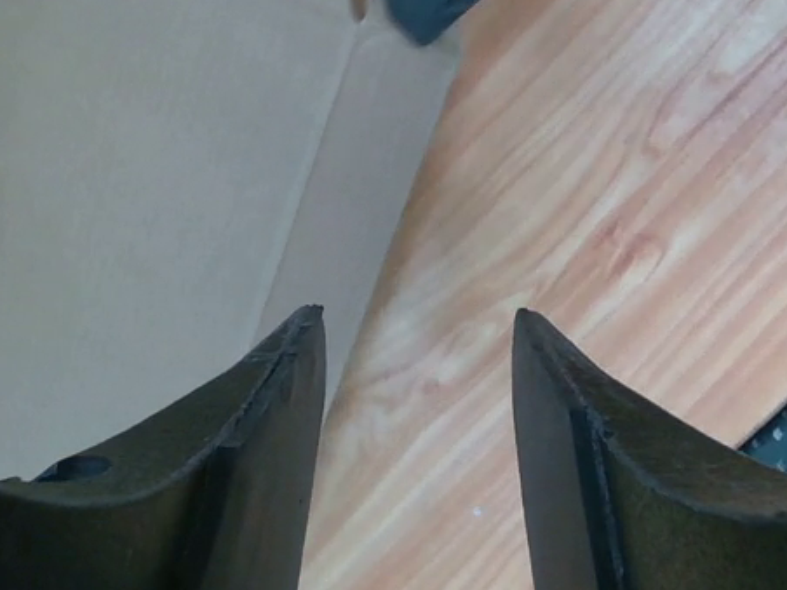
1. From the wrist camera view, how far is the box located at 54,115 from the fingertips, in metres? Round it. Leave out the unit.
0.15
